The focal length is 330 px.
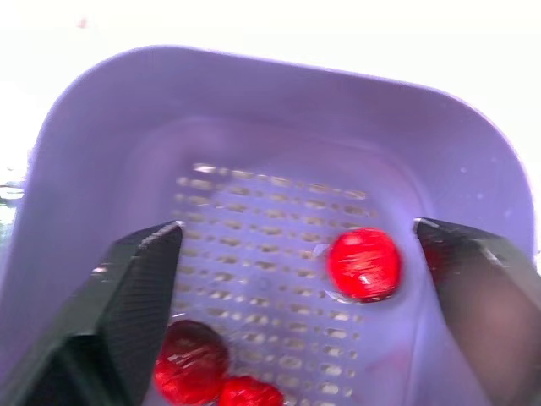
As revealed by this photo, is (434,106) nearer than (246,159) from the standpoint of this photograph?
Yes

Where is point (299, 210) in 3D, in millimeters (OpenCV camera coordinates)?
(13, 3, 154)

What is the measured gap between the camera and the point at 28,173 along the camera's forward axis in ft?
0.304

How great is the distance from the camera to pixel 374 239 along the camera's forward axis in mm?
142

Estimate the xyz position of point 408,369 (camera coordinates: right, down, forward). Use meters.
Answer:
(0.062, 0.074, 0.146)

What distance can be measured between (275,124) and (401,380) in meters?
0.126

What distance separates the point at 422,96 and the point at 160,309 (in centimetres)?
9.8

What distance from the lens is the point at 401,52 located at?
0.554ft

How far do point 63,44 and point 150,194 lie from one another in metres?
0.098

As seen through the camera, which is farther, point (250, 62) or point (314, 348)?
point (314, 348)

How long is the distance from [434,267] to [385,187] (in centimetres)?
6.8

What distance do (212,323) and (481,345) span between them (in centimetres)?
10.8

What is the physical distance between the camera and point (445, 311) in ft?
0.279

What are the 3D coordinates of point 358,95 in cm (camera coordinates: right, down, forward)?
(2.9, -3.6, 10.9)

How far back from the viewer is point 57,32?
17.4 centimetres

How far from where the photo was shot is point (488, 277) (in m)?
0.069

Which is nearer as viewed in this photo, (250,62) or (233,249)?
(250,62)

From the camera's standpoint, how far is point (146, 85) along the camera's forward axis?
11.2 cm

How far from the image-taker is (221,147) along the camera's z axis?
0.155 metres

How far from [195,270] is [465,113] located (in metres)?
0.122

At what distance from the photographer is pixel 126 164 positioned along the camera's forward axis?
14.3 cm
